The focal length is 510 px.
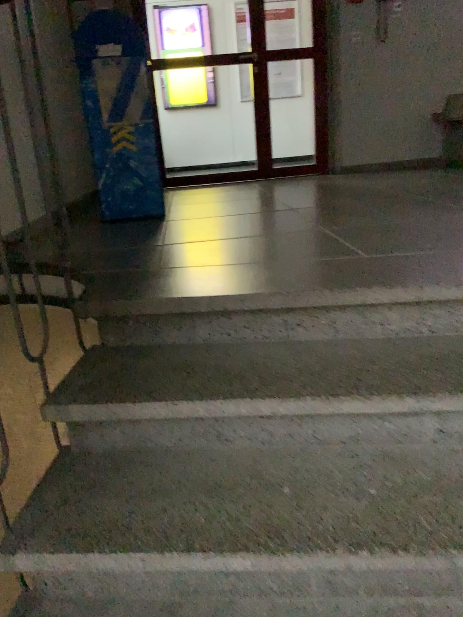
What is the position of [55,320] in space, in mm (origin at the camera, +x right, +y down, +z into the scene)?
(-1007, 108, 2951)

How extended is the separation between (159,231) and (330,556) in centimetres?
186

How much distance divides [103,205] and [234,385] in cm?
191

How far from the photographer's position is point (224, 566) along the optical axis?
1047 mm

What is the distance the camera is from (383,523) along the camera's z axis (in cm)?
104

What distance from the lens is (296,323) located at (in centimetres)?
151

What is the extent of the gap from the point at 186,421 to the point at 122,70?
214 centimetres

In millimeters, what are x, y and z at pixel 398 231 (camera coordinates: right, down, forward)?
(690, -290, 2113)

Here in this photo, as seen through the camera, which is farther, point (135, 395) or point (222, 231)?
point (222, 231)

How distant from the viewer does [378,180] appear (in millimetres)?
3781

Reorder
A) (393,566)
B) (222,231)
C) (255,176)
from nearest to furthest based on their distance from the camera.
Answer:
(393,566), (222,231), (255,176)

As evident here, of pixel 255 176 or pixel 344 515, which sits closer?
pixel 344 515

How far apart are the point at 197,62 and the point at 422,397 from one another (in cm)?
412

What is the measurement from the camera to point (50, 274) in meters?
2.05

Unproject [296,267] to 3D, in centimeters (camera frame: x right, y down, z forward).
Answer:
(22, -11, 169)

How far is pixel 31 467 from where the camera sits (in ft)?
4.22

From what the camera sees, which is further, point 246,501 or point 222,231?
point 222,231

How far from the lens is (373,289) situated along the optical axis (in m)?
1.45

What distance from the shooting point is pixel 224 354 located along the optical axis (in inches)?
57.8

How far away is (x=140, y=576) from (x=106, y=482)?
0.23 meters

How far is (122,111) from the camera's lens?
279 centimetres

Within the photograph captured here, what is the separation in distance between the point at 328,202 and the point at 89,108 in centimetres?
144

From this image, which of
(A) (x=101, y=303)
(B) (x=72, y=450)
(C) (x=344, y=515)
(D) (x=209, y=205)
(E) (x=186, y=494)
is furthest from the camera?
(D) (x=209, y=205)
